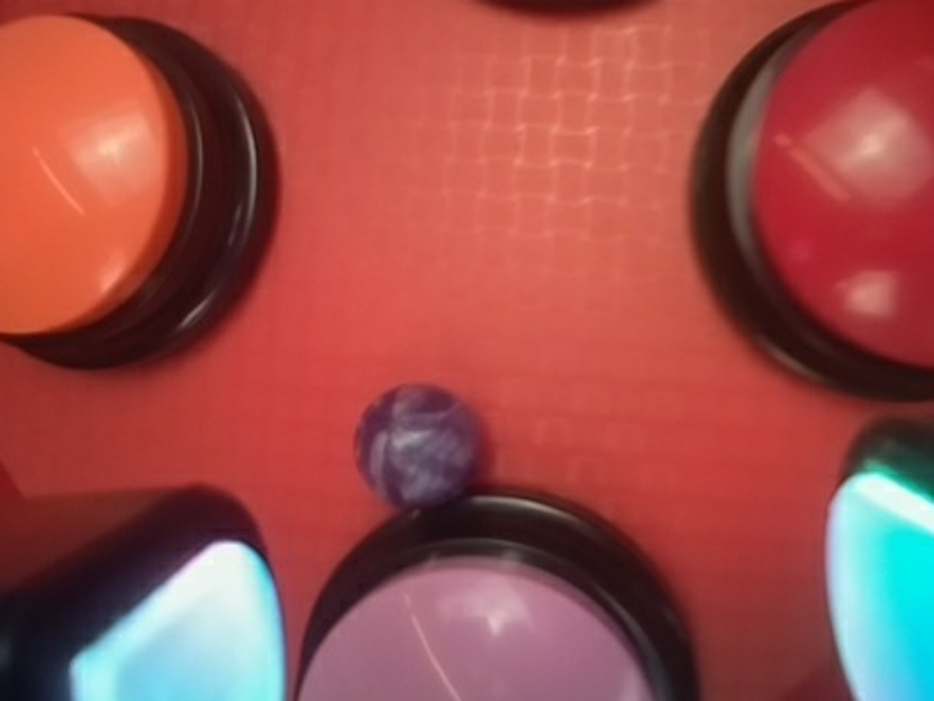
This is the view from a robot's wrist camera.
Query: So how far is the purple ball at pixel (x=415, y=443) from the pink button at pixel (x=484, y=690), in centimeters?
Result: Just about 5 centimeters.
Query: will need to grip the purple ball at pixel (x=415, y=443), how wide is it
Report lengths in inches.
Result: I'd say 1 inch.
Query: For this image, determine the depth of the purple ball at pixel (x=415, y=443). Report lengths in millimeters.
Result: About 145 millimeters from the camera.
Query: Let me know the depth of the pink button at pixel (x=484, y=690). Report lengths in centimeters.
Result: About 13 centimeters.
